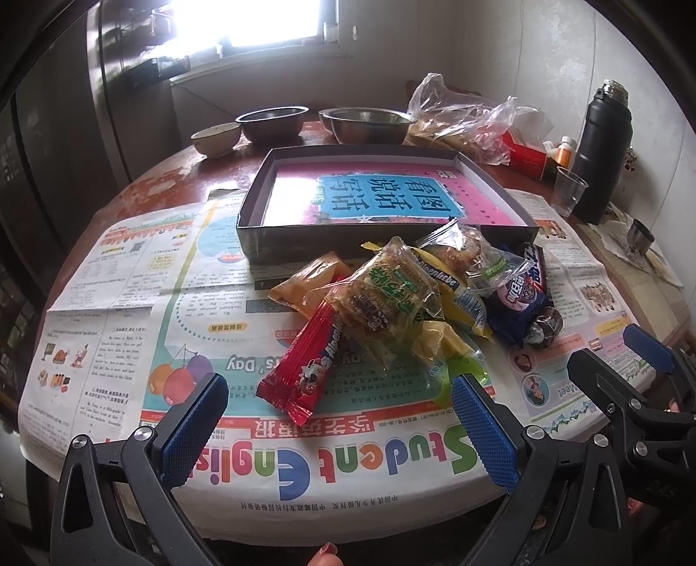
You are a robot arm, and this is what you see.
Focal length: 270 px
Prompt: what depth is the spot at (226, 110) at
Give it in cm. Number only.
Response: 101.5

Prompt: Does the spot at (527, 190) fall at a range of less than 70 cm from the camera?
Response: Yes.

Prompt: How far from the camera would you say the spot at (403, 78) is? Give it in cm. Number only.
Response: 104.3

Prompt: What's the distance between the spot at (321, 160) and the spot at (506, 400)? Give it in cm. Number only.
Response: 38.3

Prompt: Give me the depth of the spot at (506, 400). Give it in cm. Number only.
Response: 14.9

